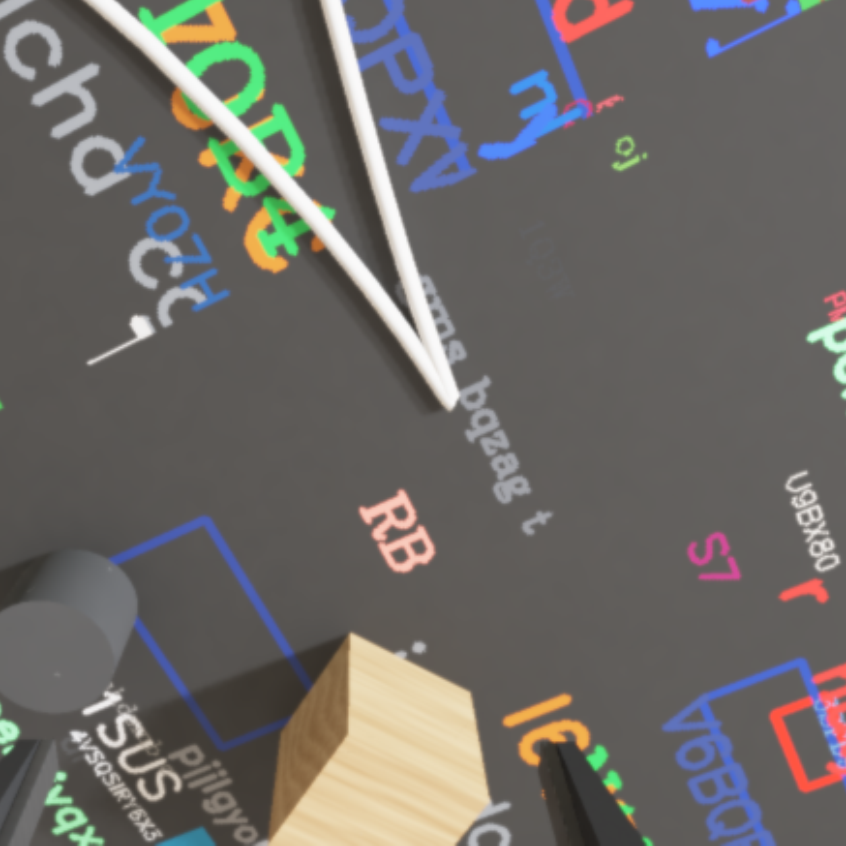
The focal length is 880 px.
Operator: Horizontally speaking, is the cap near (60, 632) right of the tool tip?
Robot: no
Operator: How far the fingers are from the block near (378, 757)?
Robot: roughly 0.135 m
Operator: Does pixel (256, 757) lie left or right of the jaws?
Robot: left
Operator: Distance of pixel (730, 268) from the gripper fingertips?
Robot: roughly 0.188 m
